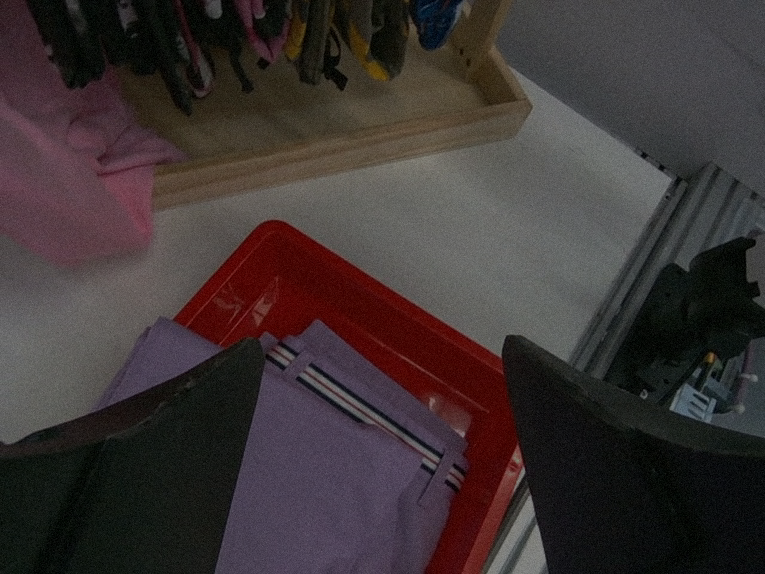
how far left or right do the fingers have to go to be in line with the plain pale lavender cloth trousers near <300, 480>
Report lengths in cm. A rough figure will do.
Left by 6 cm.
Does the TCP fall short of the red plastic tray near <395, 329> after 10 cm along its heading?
Yes.
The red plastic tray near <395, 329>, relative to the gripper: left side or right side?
Right.
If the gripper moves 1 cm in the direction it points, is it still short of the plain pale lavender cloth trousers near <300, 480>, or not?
Yes.
